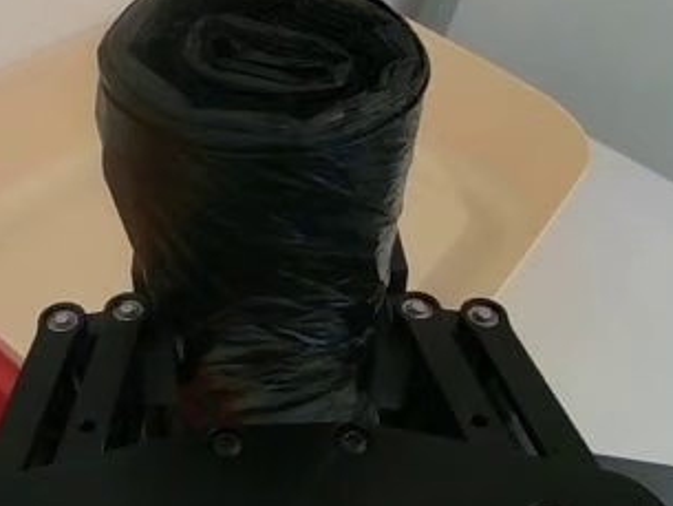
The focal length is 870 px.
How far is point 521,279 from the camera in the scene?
1.776 ft

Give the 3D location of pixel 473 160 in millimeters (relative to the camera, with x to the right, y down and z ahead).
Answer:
(87, -60, 568)

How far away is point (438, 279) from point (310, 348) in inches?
14.52

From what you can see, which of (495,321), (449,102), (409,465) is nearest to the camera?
(409,465)

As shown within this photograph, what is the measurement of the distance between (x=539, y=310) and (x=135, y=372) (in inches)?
16.06

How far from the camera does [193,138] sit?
120 millimetres

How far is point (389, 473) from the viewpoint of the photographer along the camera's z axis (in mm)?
121

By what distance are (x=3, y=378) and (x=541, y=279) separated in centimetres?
34.7

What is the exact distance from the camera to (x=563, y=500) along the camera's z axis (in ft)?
0.384

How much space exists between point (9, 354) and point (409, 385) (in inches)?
7.65

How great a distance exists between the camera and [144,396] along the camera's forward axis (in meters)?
0.150

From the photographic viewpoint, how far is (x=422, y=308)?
161 millimetres

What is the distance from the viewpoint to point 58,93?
0.466 meters

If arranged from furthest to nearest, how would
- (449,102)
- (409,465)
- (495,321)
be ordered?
(449,102)
(495,321)
(409,465)

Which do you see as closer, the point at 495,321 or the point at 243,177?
the point at 243,177

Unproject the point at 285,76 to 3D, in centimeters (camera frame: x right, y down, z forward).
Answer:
(-0.8, -2.7, 13.0)

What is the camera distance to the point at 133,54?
130mm

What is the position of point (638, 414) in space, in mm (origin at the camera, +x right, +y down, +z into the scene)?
(159, 84, 490)

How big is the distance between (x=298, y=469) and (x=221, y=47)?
6.3 cm

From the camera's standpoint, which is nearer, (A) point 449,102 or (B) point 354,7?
(B) point 354,7

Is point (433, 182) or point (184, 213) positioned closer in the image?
point (184, 213)

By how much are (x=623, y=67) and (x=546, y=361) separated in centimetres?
35.3

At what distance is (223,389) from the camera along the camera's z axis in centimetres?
15.6
